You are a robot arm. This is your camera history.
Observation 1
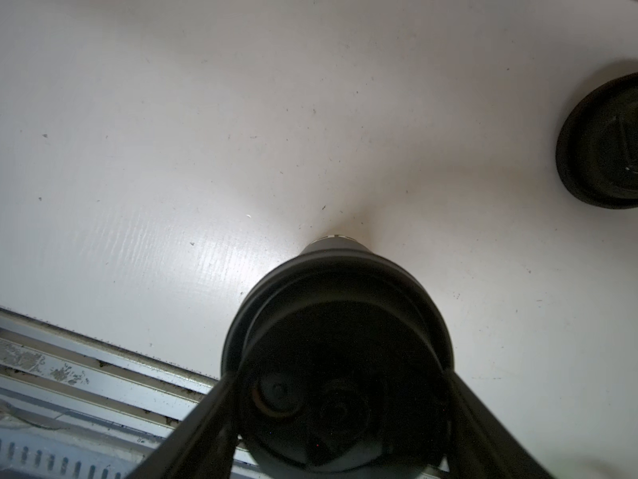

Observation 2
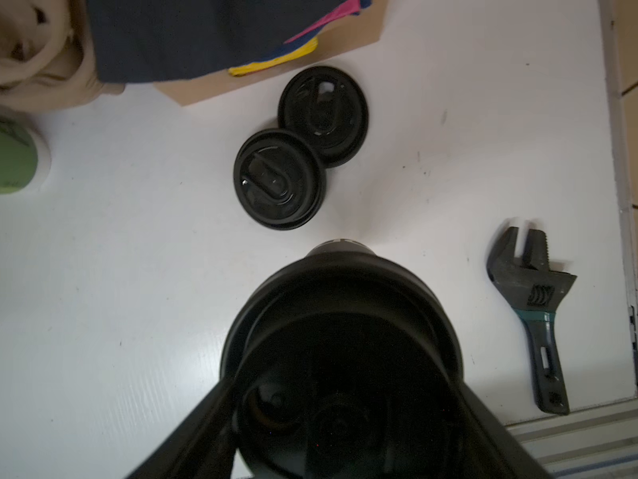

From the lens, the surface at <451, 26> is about 248 millimeters away.
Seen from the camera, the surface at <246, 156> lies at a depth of 238 millimeters.
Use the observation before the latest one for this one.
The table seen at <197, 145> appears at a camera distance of 207 millimeters.
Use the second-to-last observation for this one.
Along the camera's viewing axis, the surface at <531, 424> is 234 millimeters out.
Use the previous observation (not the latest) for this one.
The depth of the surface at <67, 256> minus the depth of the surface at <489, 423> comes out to 164 millimeters.
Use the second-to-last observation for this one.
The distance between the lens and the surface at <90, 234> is 224 millimeters.
